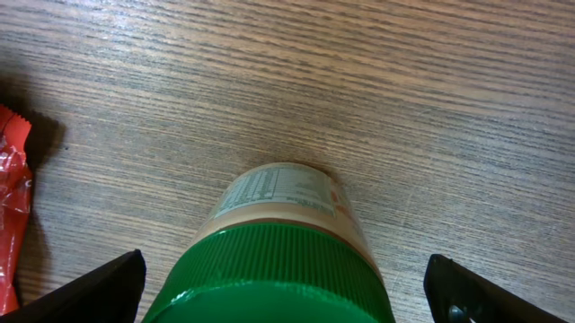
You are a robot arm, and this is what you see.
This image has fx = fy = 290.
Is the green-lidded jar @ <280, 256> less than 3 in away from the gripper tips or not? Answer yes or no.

Yes.

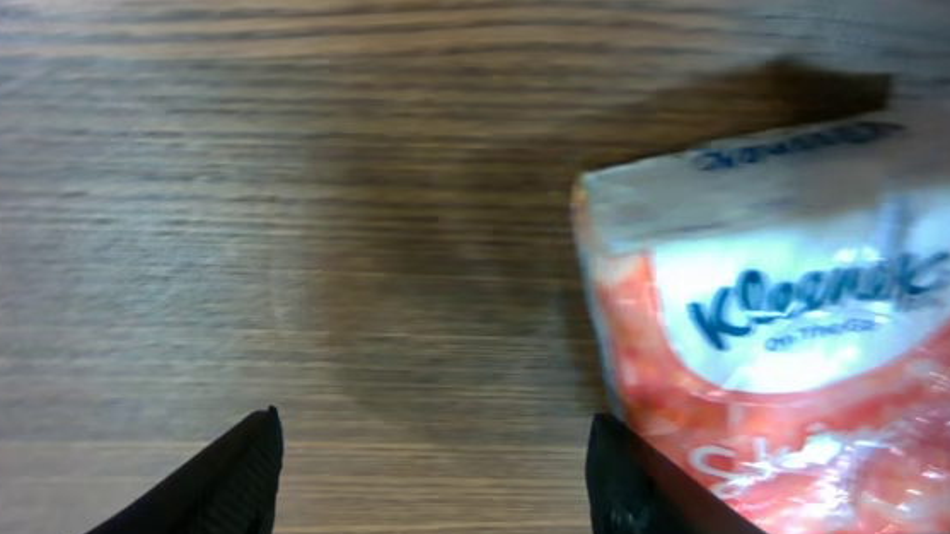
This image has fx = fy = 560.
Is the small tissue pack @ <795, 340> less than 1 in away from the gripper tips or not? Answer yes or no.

No.

